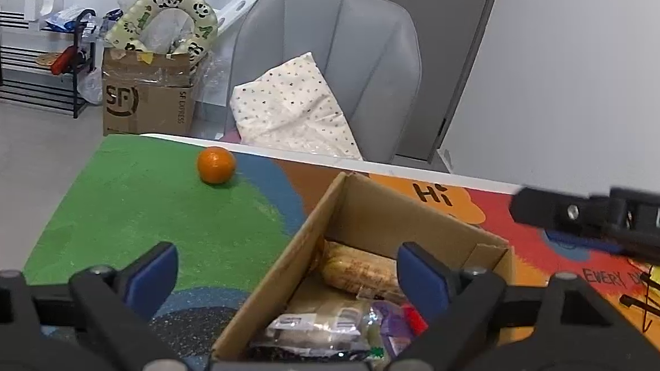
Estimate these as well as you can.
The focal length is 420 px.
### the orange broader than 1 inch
Yes

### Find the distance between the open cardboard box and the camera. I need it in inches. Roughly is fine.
13

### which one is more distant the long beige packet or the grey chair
grey chair

